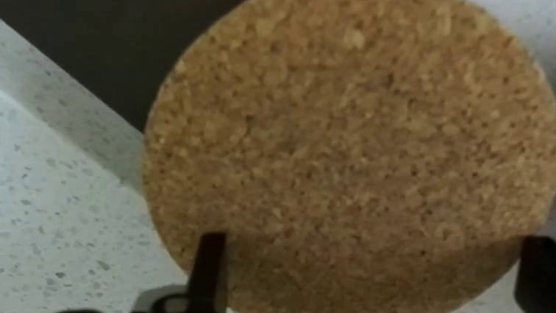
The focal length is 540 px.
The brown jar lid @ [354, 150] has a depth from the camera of 13.7 cm.
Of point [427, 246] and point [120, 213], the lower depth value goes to point [427, 246].
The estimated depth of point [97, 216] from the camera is 19.2 cm.
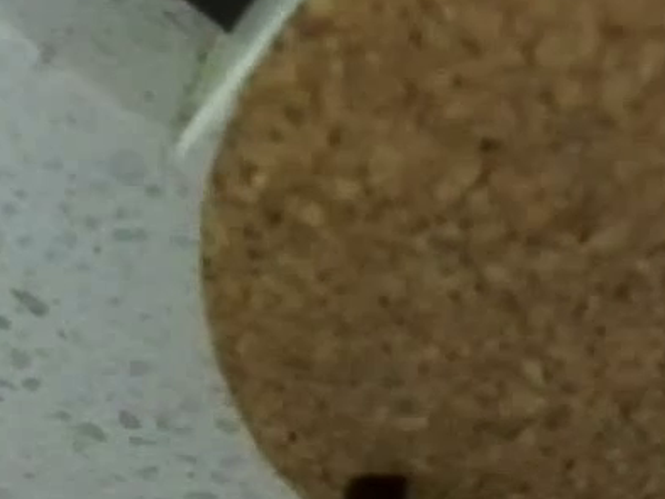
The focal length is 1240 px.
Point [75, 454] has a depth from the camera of 20.3 cm.
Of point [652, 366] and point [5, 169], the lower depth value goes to point [652, 366].
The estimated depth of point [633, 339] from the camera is 13.5 cm.
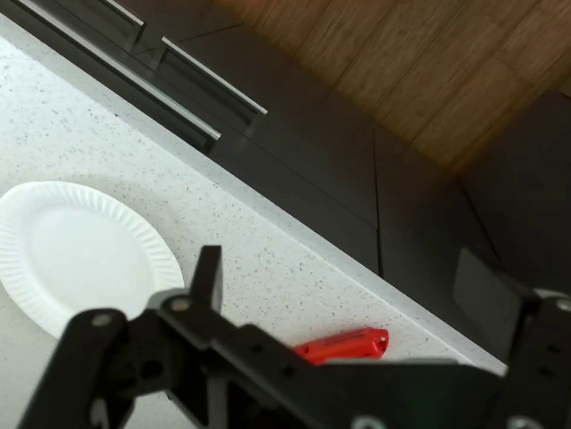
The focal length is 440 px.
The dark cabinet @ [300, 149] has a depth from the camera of 67.1 cm.
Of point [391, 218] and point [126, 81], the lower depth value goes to point [126, 81].
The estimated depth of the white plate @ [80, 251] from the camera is 45.6 cm.
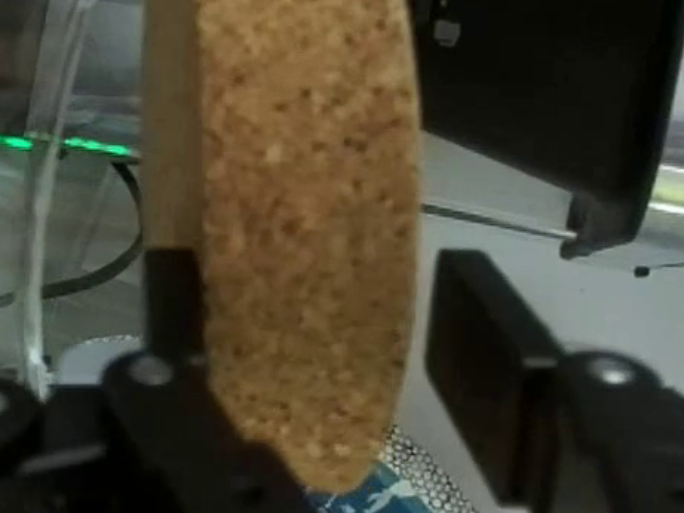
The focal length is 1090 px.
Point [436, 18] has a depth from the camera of 37.9 cm.
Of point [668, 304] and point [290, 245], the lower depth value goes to point [290, 245].
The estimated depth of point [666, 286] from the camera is 81.1 cm.
